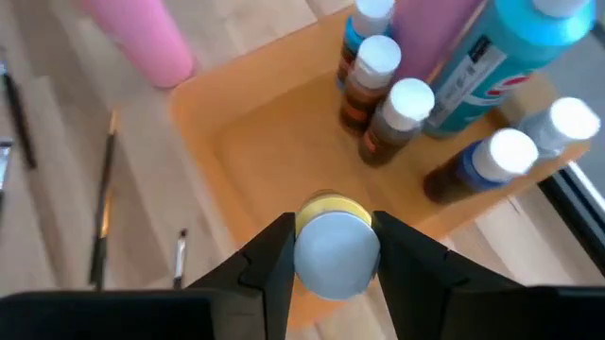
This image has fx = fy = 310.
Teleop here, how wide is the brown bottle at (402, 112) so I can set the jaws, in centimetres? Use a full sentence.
The brown bottle at (402, 112) is roughly 3.0 cm across.
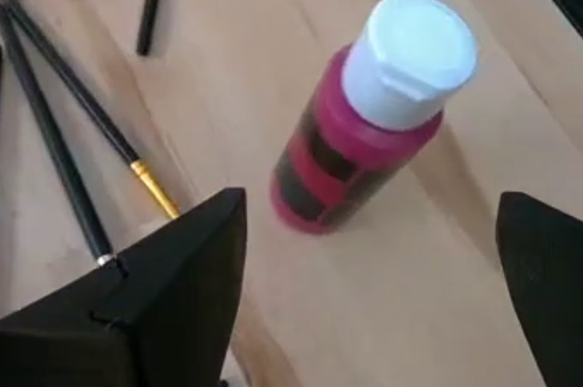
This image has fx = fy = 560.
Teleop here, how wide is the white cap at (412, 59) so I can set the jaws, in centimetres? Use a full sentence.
The white cap at (412, 59) is roughly 3.2 cm across.
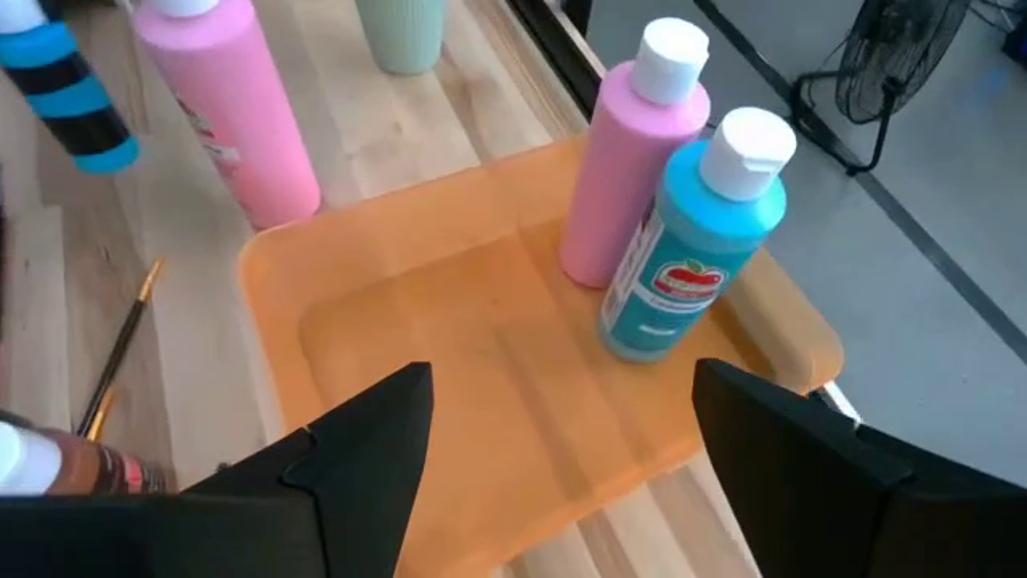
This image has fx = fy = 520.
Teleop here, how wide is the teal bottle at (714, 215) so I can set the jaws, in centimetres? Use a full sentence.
The teal bottle at (714, 215) is roughly 4.5 cm across.
